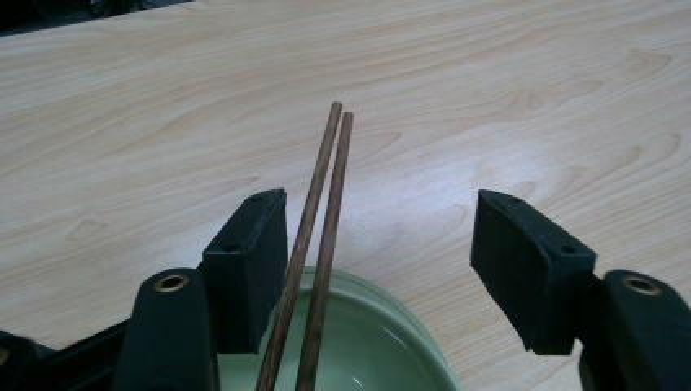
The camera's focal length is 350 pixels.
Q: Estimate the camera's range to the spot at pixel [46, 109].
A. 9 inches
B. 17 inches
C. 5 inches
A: A
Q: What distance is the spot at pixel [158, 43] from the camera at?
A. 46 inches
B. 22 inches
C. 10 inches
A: C
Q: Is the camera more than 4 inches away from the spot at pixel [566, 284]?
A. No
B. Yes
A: A
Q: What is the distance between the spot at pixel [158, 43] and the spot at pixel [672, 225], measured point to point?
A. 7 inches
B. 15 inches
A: B
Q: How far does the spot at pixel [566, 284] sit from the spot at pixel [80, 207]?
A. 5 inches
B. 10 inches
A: B
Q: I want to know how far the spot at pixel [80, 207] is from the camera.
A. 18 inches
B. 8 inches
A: B
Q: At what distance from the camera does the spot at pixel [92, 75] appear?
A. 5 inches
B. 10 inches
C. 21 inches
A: B
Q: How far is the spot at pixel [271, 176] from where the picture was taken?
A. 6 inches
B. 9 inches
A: B
